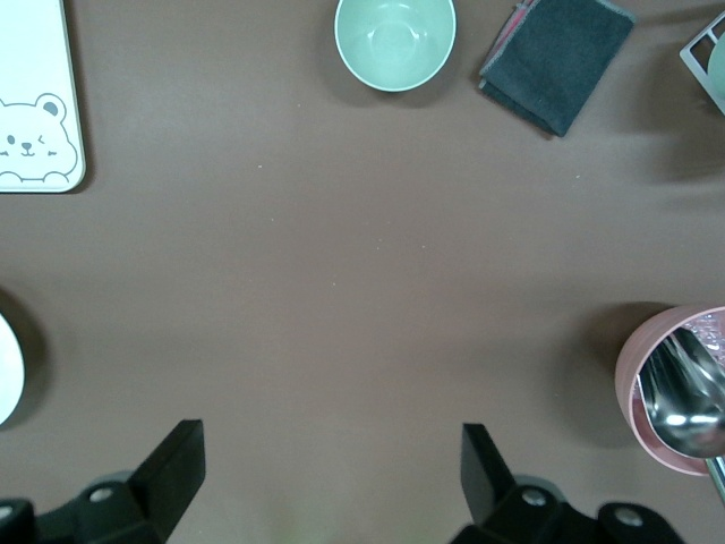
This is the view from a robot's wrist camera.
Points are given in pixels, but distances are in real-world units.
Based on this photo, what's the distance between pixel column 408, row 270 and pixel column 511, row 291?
13.1 cm
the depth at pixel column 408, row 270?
54.1 cm
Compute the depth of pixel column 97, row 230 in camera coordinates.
54.0 cm
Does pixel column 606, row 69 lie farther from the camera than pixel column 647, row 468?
no
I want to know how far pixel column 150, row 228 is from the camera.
53.8 cm
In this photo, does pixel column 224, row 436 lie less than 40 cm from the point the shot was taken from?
no
